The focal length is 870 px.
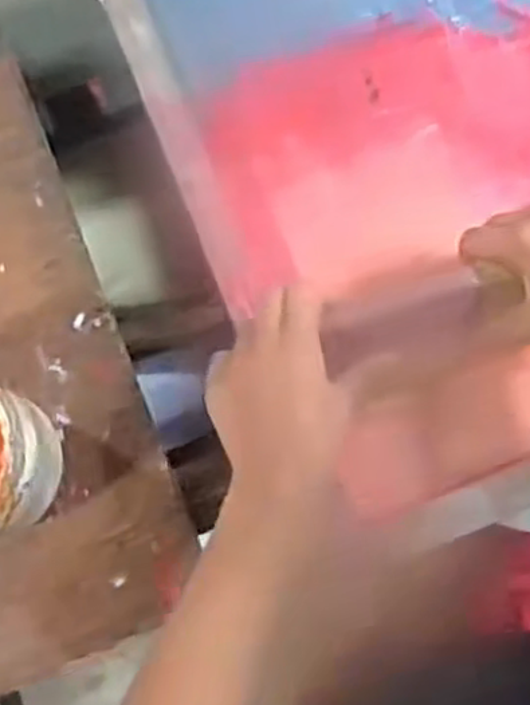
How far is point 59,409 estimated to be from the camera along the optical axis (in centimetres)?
63.7

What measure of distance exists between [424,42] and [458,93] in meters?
0.050

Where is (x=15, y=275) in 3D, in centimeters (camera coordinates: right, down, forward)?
(-18.0, -5.6, 66.0)

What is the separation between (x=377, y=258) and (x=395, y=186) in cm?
5.7

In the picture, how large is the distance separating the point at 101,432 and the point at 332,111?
0.294 m

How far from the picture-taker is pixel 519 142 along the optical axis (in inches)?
25.17

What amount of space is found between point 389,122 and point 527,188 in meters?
0.116

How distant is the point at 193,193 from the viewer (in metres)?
0.625

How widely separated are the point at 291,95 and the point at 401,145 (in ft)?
0.298

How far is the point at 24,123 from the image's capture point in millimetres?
679

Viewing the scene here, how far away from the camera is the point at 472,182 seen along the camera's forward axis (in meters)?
0.641

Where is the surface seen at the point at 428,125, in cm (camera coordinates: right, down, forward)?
(12.6, -17.3, 65.2)

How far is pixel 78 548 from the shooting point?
0.612 meters

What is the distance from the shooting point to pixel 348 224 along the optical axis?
2.102 feet

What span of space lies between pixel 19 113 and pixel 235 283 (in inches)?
8.75

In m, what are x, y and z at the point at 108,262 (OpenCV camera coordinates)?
(-0.201, -0.119, 1.169)

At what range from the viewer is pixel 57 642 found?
60.4 cm

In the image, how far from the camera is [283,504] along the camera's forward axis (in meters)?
0.487
